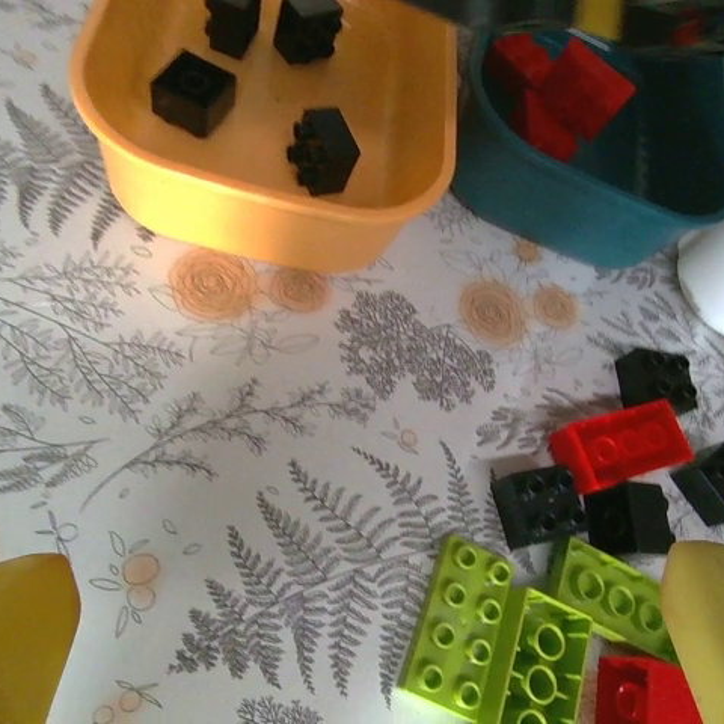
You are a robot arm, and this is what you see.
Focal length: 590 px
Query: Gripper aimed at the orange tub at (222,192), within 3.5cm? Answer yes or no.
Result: No
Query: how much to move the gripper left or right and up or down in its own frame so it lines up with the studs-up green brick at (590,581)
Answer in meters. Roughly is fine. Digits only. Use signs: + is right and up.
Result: [0.10, -0.13]
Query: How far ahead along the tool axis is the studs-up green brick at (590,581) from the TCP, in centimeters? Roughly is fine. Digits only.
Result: 12
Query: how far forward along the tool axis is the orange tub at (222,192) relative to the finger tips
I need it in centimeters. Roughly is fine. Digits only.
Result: 16
